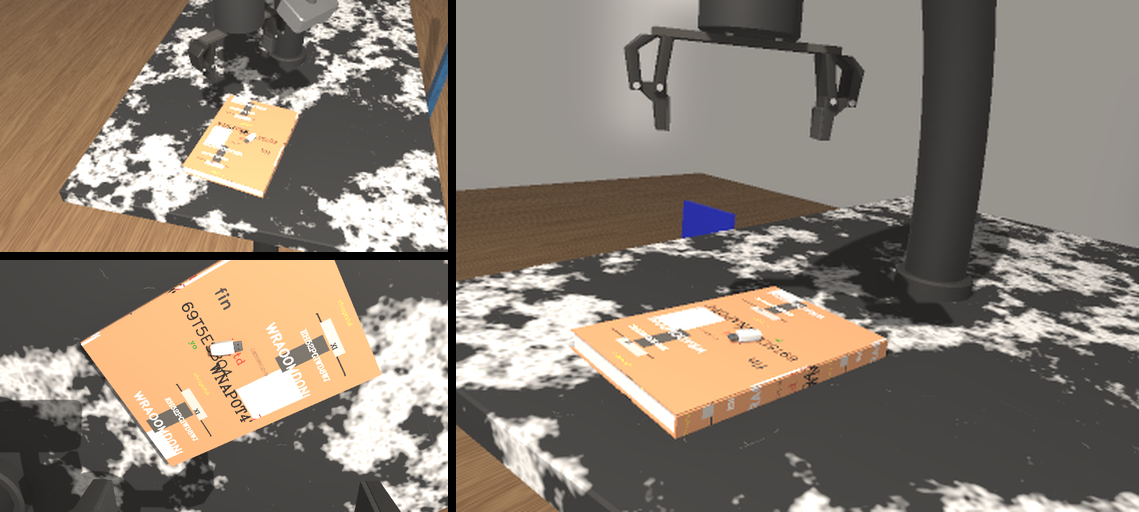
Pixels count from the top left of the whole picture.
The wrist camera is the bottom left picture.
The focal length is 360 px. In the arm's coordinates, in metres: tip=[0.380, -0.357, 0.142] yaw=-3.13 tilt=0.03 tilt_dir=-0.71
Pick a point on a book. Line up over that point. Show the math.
Book: pixel (247, 386)
Going straight down, the gripper lands at: (239, 368)
Offset right in the picture ≈ 0.007 m
Offset up in the picture ≈ -0.016 m
Picture right, in the arm's axes = (cos(yaw), sin(yaw)) = (cos(-3.13), sin(-3.13)) = (-1.000, -0.012)
Picture up, in the arm's axes = (-sin(yaw), cos(yaw)) = (0.012, -1.000)
Move = offset right * picture right + offset up * picture up = 0.007 * (-1.000, -0.012) + (-0.016) * (0.012, -1.000) = (-0.007, 0.016) m
New position = tip + move = (0.380, -0.357) + (-0.007, 0.016) = (0.373, -0.341) m
Distance to move = sqrt((-0.007)^2 + 0.016^2) = 0.017 m
Lined up before the move (within 0.02 m)? 0.017 < 0.02, so yes
